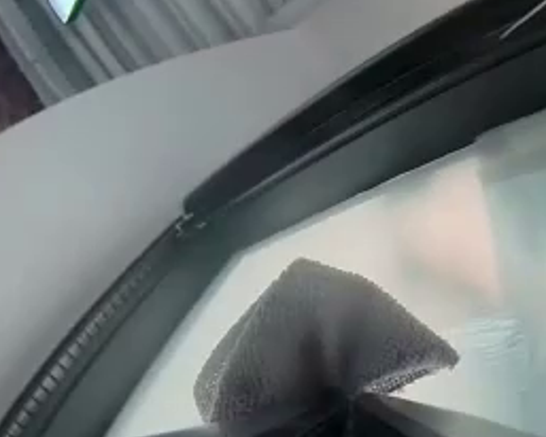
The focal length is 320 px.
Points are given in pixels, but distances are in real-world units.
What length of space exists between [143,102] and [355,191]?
480 millimetres

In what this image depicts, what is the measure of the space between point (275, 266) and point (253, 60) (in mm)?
750

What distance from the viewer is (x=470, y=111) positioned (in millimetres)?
238

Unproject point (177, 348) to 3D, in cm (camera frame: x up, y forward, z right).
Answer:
(-15.0, 36.6, -11.7)

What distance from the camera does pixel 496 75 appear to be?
0.21 m

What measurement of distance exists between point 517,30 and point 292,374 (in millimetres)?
263

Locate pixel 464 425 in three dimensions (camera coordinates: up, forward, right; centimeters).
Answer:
(-5.7, 6.6, 4.9)

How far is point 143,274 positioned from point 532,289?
0.42 m

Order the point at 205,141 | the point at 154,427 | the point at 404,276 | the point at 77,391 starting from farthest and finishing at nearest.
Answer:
the point at 205,141 > the point at 77,391 > the point at 154,427 > the point at 404,276

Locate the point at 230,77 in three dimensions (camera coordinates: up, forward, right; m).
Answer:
(0.358, 0.811, -0.117)

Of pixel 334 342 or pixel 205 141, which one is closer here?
pixel 334 342

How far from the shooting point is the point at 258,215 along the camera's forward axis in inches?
17.13

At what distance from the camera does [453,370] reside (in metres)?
0.11

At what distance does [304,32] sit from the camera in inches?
43.78

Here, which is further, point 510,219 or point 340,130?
point 340,130

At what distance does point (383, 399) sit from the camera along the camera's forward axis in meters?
0.09

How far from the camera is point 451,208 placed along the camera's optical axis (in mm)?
202

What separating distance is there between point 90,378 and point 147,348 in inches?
3.09

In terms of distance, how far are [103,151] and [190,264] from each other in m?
0.25

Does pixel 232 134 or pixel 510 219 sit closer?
pixel 510 219

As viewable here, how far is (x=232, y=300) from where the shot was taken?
36.3 centimetres

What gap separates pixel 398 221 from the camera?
0.24 meters

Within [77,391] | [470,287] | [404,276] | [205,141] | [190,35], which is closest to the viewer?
[470,287]
